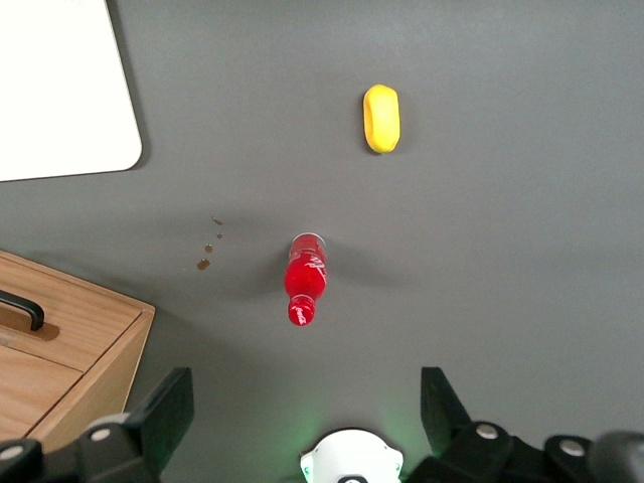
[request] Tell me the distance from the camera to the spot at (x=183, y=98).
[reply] 50.3 centimetres
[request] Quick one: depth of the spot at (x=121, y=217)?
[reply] 55.9 centimetres
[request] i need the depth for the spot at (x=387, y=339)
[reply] 63.4 centimetres
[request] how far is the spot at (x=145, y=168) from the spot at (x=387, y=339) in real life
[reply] 44.9 centimetres
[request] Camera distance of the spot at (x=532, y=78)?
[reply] 49.9 centimetres
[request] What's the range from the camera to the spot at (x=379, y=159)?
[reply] 53.3 centimetres
